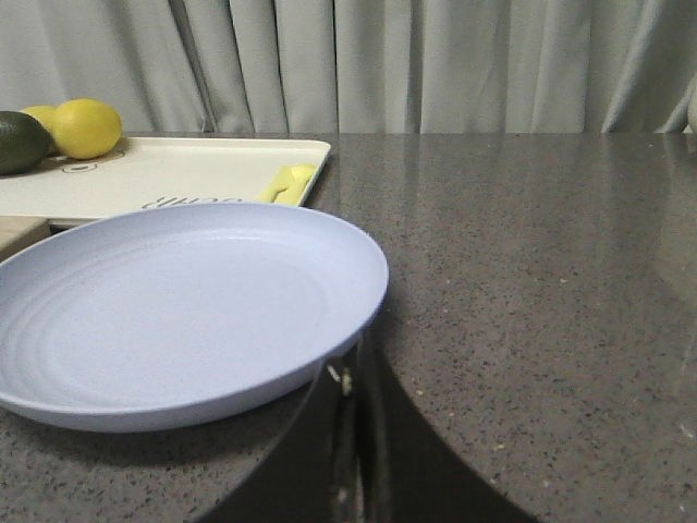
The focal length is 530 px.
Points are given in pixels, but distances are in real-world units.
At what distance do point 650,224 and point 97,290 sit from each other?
1.327 ft

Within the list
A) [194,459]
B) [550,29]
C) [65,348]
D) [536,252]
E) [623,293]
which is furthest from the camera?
[550,29]

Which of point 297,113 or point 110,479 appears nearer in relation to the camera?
point 110,479

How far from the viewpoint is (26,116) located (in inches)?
22.17

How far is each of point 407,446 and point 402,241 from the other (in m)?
0.332

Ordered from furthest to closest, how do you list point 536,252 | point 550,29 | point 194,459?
point 550,29
point 536,252
point 194,459

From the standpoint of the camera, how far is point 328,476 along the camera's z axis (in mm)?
70

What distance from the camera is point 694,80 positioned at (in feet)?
2.167

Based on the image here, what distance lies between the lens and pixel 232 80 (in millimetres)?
733

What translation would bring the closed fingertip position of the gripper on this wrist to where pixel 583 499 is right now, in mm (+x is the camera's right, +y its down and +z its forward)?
(83, 59, 80)

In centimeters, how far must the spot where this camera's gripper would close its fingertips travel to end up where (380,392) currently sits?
2.4

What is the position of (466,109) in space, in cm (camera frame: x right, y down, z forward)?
(16.1, -18.4, 71.1)

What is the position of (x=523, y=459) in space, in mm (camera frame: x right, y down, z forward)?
(70, 83, 214)

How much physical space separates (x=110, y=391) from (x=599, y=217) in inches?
14.92

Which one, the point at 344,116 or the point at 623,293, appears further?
the point at 344,116

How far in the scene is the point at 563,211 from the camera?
17.77 inches

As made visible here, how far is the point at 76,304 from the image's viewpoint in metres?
0.326

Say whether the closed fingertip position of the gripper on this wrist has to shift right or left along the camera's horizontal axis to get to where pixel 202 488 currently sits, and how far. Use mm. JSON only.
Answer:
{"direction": "left", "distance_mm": 57}

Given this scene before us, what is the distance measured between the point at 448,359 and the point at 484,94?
1.689 feet

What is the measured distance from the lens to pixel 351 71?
710 millimetres

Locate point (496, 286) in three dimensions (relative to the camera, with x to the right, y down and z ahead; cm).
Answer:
(9.6, 2.3, 34.0)

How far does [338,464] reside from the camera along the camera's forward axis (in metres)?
0.074

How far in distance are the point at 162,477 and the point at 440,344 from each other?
0.147 m

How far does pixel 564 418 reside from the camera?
0.764ft

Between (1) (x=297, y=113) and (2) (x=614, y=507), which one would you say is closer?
(2) (x=614, y=507)

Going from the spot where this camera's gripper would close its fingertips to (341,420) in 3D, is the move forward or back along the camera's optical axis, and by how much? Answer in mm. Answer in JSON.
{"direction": "back", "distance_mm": 30}

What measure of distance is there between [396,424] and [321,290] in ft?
0.800
